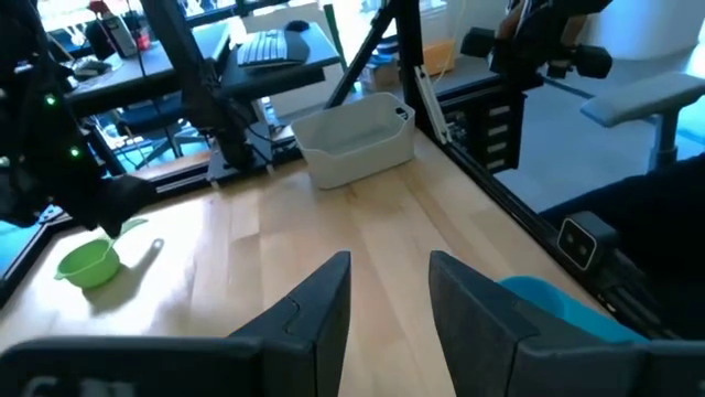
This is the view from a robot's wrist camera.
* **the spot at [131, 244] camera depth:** 58 cm
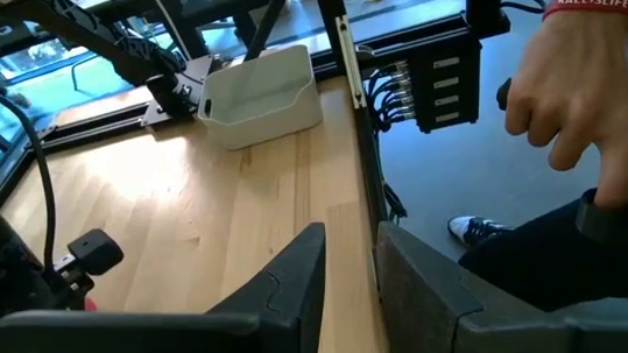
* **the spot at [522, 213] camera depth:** 135 cm
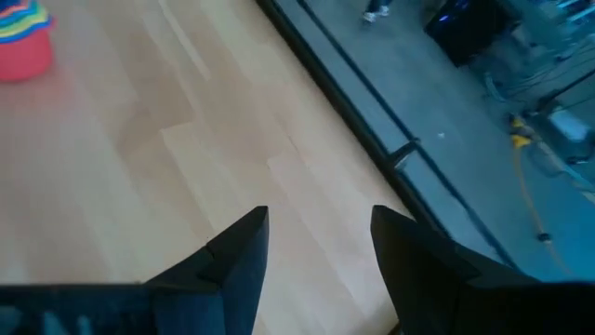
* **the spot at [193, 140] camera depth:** 33 cm
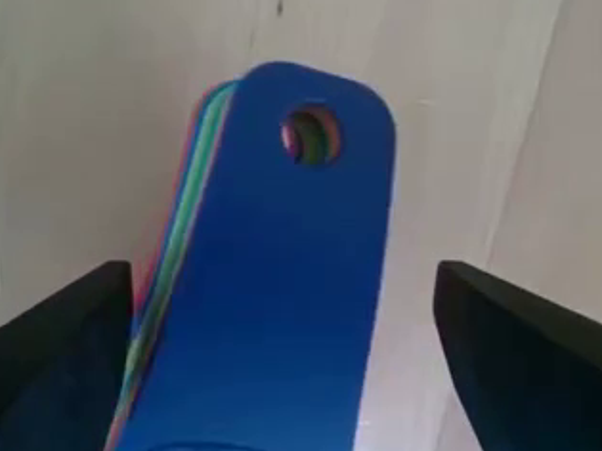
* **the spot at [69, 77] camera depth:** 14 cm
